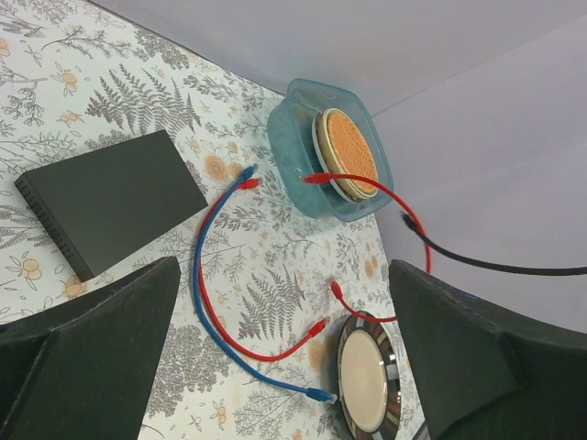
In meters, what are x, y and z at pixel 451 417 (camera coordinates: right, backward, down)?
(0.043, -0.093, 0.051)

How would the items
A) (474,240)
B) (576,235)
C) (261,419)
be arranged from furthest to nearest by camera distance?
(474,240) → (576,235) → (261,419)

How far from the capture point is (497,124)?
0.772 metres

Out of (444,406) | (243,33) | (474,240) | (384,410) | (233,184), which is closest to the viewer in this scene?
(444,406)

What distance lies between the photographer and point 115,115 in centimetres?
38.8

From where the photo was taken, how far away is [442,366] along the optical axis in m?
0.099

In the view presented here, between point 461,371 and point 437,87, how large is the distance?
0.896 metres

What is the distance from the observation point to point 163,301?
132 mm

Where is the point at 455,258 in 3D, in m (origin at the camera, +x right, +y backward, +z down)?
(0.368, -0.779, 0.076)

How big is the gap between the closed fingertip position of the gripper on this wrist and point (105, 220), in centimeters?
23.4

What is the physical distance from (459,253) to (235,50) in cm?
63.2

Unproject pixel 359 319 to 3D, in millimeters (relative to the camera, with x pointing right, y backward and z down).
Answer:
(128, -634, 170)

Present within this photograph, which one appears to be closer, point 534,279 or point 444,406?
point 444,406

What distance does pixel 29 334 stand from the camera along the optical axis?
7.0 centimetres

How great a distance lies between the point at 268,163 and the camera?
58.9 cm

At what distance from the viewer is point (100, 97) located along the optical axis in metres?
0.379

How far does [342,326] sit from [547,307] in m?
0.434

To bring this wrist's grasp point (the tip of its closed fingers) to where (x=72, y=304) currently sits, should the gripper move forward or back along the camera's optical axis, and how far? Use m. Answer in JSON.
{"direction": "back", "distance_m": 0.057}

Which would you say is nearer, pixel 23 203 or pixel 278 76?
pixel 23 203

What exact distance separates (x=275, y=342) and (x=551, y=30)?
0.815 m

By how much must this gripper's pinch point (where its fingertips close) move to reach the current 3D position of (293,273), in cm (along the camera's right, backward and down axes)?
(1.3, -41.0, 6.0)

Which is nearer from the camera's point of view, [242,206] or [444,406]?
[444,406]

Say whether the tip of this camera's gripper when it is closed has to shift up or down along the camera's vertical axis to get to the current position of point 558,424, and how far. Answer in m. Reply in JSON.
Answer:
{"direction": "down", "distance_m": 0.017}

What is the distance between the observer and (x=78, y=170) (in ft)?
1.024

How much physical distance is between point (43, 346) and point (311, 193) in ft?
1.653

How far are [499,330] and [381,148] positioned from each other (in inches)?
31.09

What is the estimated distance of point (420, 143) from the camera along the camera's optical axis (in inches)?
34.20
